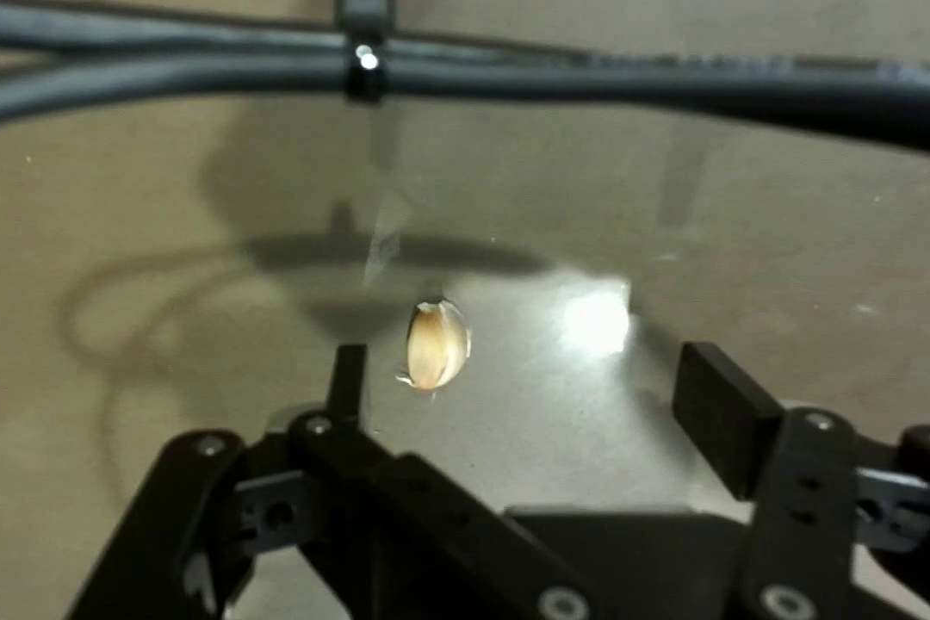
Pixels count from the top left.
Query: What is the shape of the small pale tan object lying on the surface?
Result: A rounded, elongated oval.
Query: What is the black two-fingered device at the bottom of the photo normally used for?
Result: It is normally used for grasping and holding objects.
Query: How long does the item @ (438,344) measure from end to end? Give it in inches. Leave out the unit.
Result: 1.3
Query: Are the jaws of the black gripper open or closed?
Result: The jaws of the black gripper are open.
